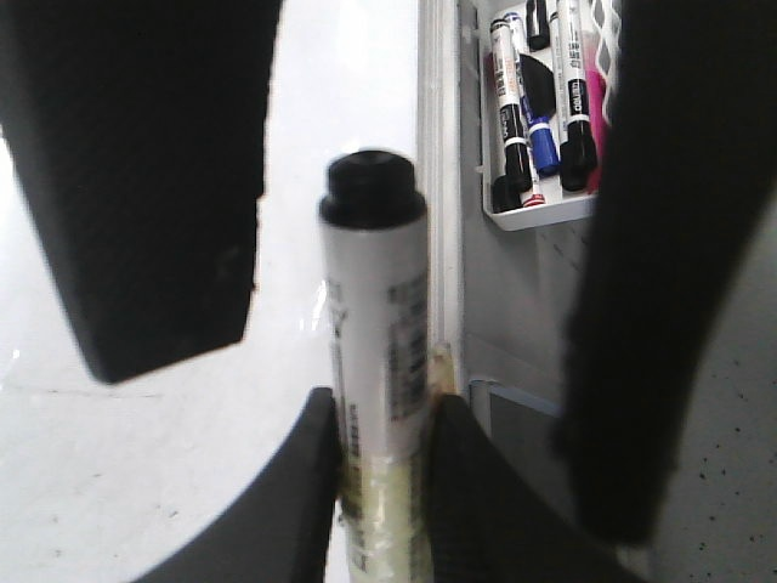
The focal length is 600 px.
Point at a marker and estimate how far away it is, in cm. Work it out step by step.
Pixel: (370, 305)
Opposite edges: (333, 367), (428, 365)
Size in pixels = √((428 − 333)² + (367 − 365)²) = 95 px
Physical size ≈ 1.5 cm
Depth = focal length × physical size ÷ size in pixels = 600 × 1.5 ÷ 95 = 9.5 cm
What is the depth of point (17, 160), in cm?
6.6
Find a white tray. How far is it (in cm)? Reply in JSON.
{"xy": [540, 213], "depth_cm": 40.3}
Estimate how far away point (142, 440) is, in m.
0.193
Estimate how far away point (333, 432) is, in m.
0.097
